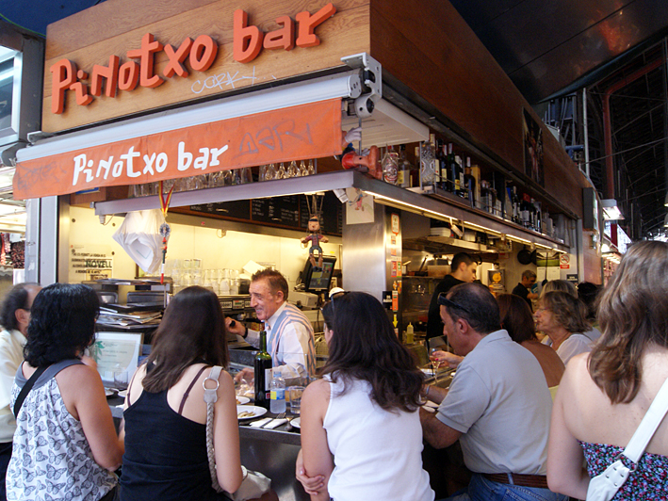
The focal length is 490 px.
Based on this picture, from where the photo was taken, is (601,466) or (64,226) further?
(64,226)

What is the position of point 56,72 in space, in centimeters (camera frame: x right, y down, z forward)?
(-213, -137, 371)

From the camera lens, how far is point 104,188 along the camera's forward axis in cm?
403

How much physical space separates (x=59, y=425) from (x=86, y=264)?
2802mm

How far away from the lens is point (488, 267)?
33.0ft

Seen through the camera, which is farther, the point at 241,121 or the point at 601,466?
the point at 241,121

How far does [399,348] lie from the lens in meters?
1.91

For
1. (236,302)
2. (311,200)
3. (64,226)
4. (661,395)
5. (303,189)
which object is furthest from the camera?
(311,200)

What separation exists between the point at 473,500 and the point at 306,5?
2.58 m

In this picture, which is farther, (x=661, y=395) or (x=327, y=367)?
(x=327, y=367)

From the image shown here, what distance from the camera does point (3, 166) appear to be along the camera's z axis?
412cm

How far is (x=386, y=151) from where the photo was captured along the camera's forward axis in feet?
10.8

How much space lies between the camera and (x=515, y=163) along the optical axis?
4.93 m

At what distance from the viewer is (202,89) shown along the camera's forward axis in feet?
9.73

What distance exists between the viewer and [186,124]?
2.86 meters

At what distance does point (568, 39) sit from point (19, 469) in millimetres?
6613

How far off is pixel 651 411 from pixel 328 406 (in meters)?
0.98

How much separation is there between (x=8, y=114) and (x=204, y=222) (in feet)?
6.27

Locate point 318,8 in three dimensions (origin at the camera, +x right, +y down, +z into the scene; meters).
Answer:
(-0.08, -1.26, 2.55)

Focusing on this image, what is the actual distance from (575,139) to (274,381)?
1105cm

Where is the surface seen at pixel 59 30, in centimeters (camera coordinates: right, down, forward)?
(-214, -172, 378)

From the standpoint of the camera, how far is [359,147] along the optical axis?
2.64m

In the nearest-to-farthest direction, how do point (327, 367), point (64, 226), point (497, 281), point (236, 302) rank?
point (327, 367) < point (64, 226) < point (236, 302) < point (497, 281)
